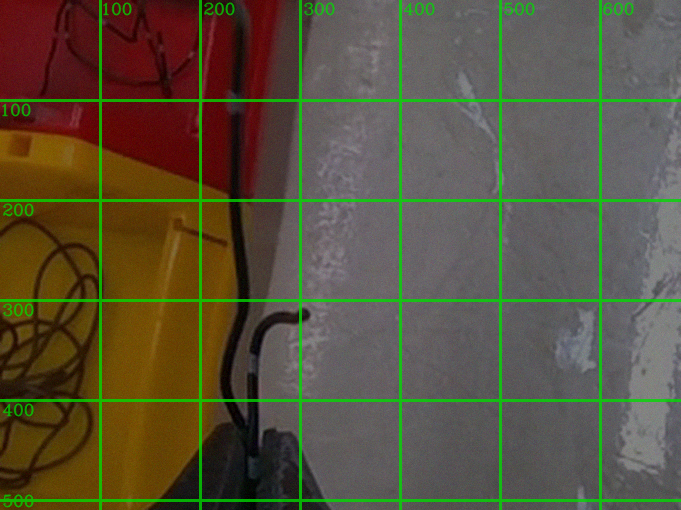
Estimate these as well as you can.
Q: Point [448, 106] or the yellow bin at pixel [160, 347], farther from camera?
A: Point [448, 106]
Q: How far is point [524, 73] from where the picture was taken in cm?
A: ~31.5 cm
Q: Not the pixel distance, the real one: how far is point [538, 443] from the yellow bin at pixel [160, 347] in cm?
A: ~12.7 cm
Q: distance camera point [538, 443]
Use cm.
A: ~28.8 cm
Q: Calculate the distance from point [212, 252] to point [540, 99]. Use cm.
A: ~12.8 cm
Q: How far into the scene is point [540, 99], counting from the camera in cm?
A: ~31.3 cm
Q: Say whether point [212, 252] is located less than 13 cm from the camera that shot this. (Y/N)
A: N
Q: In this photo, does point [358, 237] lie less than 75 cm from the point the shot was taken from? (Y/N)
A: Y
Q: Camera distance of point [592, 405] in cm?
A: ~28.8 cm
